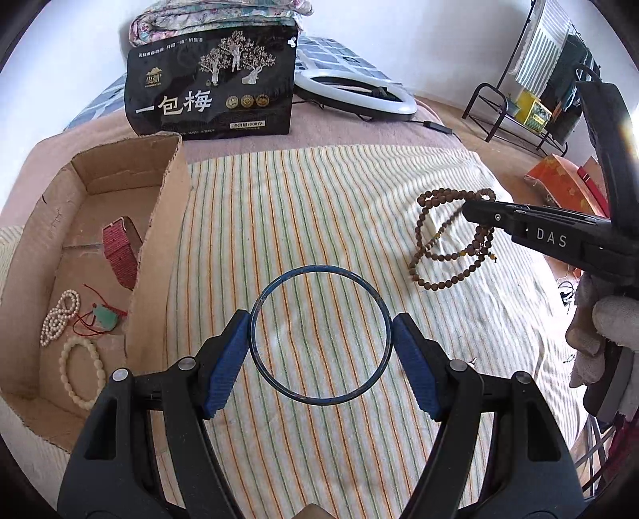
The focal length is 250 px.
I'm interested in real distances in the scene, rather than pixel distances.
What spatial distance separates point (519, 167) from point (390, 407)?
6.265ft

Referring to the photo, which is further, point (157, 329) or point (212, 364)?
point (157, 329)

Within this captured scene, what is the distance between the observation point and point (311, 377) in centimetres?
15.5

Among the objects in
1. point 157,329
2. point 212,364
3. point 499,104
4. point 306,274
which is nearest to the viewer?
point 212,364

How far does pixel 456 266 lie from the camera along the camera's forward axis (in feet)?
0.746

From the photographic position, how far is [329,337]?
17.2 cm

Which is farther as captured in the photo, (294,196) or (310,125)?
(310,125)

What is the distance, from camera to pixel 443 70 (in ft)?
4.357

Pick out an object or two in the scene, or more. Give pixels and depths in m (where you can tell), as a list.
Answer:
- red strap (120, 256): 0.118 m
- pale bead bracelet (80, 371)
- striped cloth (320, 208): 0.236 m
- blue bangle (320, 337)
- pearl strand (58, 315)

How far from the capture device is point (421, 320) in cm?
19.2

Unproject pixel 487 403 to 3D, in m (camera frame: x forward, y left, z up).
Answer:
(0.056, -0.055, -0.050)

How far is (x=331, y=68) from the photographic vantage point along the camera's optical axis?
1.918ft

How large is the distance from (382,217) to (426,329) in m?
0.118

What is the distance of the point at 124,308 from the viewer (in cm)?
14.6

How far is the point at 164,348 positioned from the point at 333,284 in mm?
142

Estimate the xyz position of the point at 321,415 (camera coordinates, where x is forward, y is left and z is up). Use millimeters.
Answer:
(141, -1, -111)

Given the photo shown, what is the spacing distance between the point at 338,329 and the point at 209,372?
0.121m

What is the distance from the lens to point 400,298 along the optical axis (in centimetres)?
19.8
